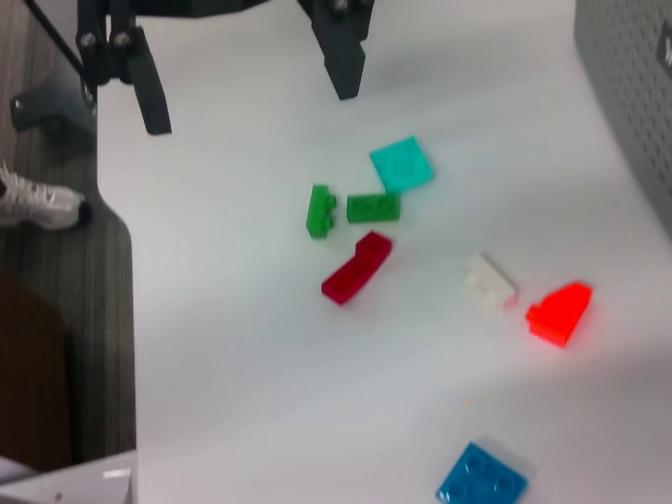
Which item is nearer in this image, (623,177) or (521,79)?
(623,177)

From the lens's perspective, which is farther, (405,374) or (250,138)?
(250,138)

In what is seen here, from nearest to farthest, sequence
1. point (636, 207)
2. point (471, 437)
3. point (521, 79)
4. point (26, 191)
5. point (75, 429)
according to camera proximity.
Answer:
point (471, 437) → point (636, 207) → point (521, 79) → point (75, 429) → point (26, 191)

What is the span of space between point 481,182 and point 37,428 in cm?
89.7

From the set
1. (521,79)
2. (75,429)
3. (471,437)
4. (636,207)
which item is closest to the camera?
(471,437)

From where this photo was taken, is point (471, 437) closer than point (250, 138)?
Yes

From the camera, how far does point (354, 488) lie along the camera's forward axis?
1.035 feet

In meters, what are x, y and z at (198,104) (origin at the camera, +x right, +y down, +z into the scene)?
(-0.106, -0.112, 0.475)

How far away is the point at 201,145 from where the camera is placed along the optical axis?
1.490ft

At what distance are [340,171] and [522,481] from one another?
0.216 meters

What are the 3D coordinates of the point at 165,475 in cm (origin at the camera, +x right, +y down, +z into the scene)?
(-9.3, 11.6, 33.7)

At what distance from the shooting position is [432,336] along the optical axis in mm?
346

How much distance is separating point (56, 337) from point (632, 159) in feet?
3.648

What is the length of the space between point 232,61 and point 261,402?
0.273 meters

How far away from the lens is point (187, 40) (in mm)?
515

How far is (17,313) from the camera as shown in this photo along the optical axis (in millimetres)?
1099

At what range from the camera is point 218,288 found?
1.277 ft

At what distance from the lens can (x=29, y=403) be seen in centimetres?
102.0

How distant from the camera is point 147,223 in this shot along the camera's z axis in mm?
428

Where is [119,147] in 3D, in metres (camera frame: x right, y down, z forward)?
(-0.164, -0.079, 0.471)

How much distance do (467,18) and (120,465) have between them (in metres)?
0.684

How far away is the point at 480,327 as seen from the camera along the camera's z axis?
1.127 ft

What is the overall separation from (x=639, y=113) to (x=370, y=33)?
216mm
